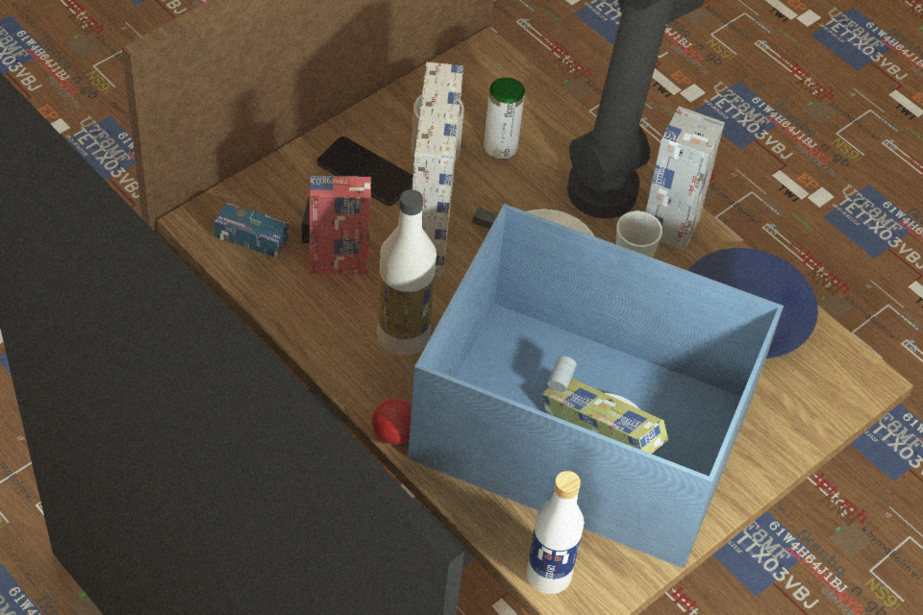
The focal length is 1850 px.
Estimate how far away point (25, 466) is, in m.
3.31
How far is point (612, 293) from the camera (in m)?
2.56
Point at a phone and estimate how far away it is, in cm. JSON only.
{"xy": [366, 164], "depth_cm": 282.3}
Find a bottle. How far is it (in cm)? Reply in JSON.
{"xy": [556, 537], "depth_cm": 229.7}
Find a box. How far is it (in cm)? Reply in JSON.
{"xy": [437, 151], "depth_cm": 250.6}
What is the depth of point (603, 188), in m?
2.77
